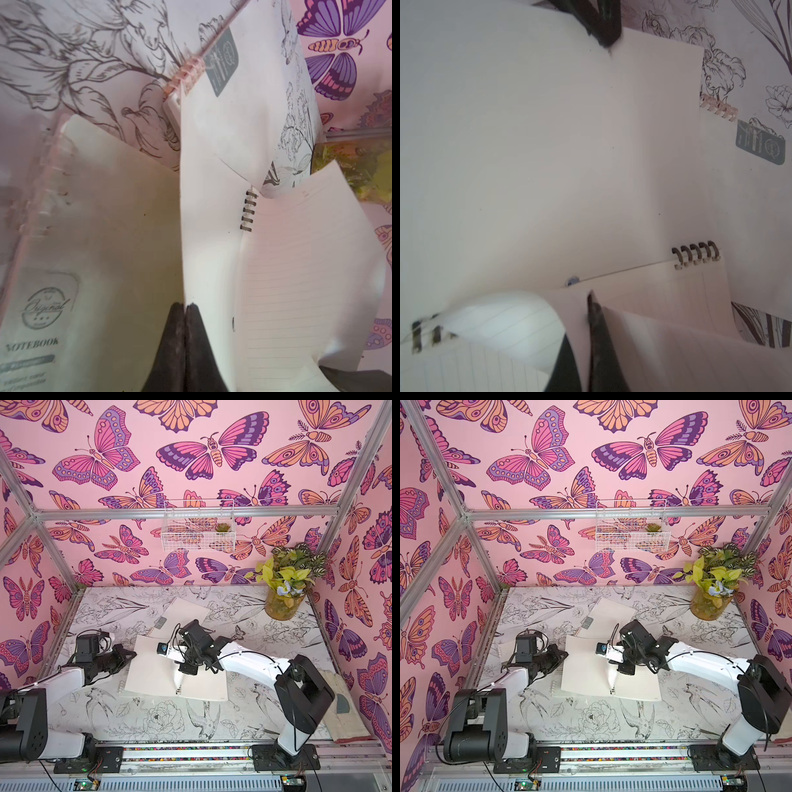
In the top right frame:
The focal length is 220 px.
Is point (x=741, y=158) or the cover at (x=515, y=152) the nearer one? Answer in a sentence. Comparing how far point (x=741, y=158) and the cover at (x=515, y=152) are from the camera, the nearer is the cover at (x=515, y=152).
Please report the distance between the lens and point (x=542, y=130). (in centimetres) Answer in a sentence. The z-distance from the camera to point (x=542, y=130) is 16.4 cm.
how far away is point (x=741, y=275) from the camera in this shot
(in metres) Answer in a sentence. Point (x=741, y=275) has a depth from the camera of 0.227 m.
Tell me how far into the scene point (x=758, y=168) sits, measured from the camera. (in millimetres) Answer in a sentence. Point (x=758, y=168) appears at a camera distance of 253 mm.
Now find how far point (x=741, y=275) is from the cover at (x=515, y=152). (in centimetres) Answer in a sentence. A straight line from the cover at (x=515, y=152) to point (x=741, y=275) would be 23.8 cm long.
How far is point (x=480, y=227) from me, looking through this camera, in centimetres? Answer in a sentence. Point (x=480, y=227) sits 15.6 cm from the camera.
